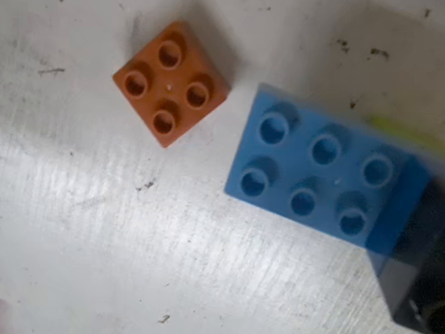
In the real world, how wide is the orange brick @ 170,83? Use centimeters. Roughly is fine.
3 cm
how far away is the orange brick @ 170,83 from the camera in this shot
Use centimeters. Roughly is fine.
17 cm
